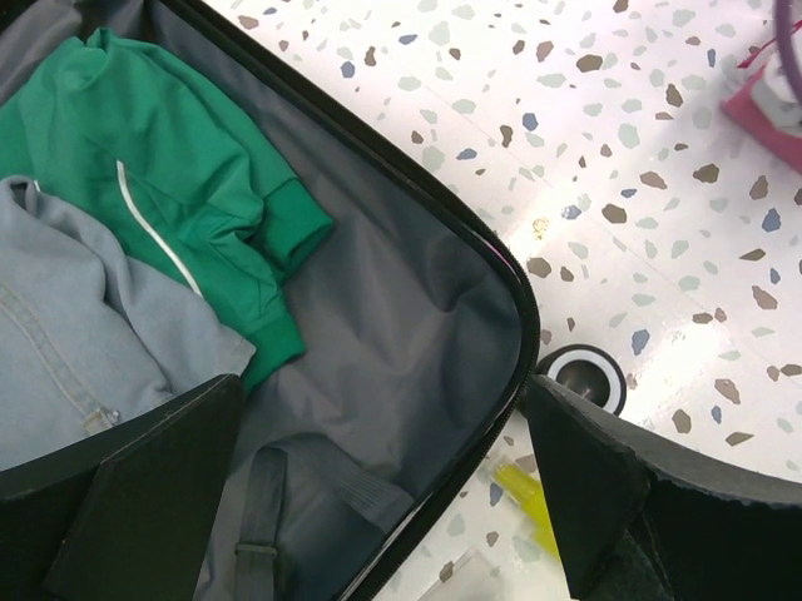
1. Turning the camera which way, left or right, would succeed in moving the case wheel seen at x=585, y=373 toward the centre of the frame?
Right
2. Which half of the picture would contain the part of the light blue denim garment seen at x=75, y=326, right or left, after a flip that keeps the top and bottom edges where they are?
Right
